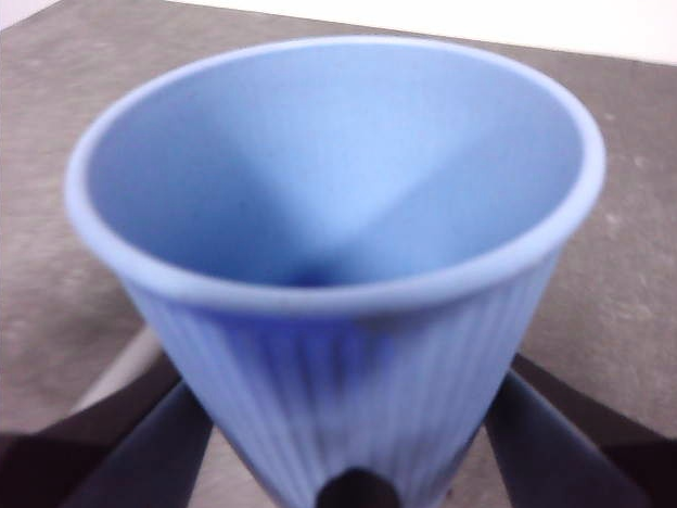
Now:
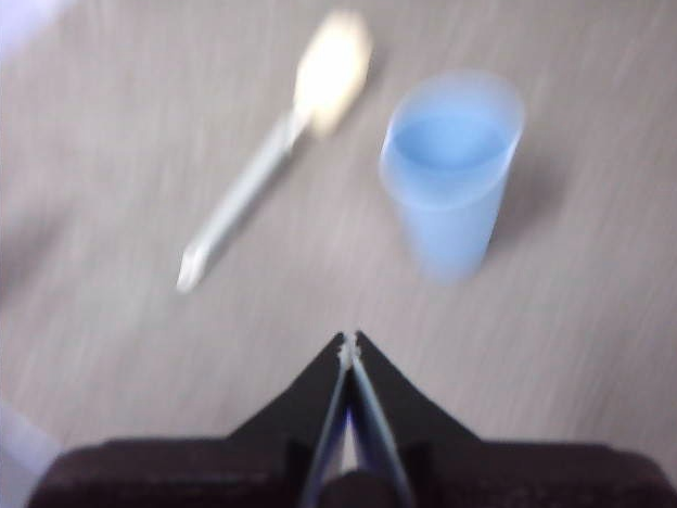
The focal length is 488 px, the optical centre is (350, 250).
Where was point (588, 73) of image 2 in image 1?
hidden
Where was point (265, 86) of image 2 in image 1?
hidden
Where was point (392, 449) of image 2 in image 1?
on the gripper
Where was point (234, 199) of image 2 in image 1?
[136, 349]
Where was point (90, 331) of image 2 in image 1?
out of view
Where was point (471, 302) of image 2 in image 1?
out of view
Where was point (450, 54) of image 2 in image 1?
hidden
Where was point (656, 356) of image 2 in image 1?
out of view
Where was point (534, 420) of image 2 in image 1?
out of view
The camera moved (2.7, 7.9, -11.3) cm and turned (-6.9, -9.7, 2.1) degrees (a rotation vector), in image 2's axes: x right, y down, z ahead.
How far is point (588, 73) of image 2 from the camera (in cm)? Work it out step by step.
Same point in image 1: hidden, so can't triangulate
Estimated depth ≈ 48.3 cm
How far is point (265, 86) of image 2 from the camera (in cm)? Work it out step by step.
Same point in image 1: hidden, so can't triangulate
Estimated depth ≈ 57.9 cm
